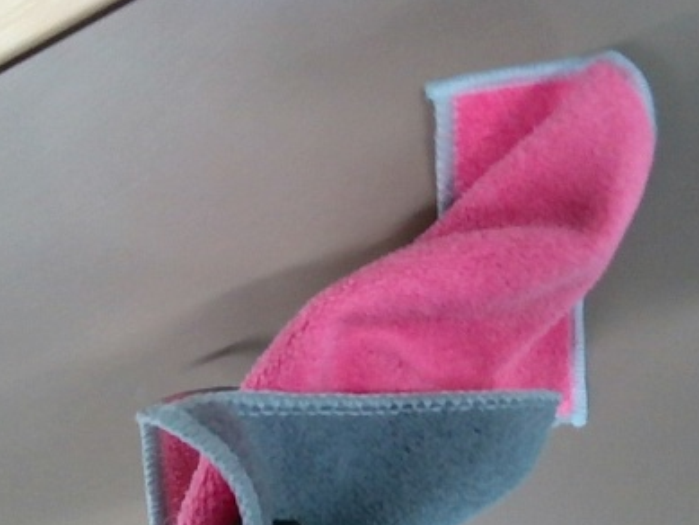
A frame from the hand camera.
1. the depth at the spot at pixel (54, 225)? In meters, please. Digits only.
0.249
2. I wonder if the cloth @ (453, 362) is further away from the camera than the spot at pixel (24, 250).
No.
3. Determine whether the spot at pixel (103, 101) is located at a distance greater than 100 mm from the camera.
Yes.
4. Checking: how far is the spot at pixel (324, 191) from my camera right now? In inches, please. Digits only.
9.9
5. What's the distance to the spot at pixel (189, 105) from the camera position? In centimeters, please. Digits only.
23.7
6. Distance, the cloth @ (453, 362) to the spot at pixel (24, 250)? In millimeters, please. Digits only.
161
